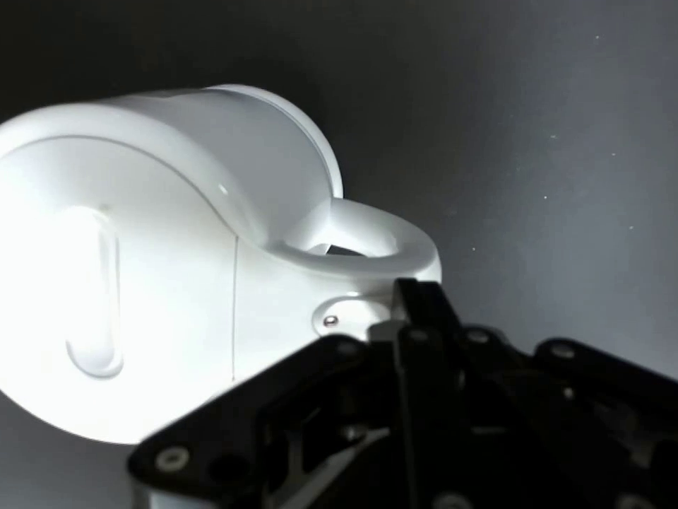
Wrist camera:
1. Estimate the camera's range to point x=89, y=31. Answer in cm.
32
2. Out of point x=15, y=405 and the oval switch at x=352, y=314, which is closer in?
oval switch at x=352, y=314
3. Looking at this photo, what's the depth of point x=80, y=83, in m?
0.33
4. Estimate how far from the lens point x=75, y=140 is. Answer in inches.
6
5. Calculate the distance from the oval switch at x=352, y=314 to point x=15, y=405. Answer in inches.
15
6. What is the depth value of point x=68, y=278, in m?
0.18
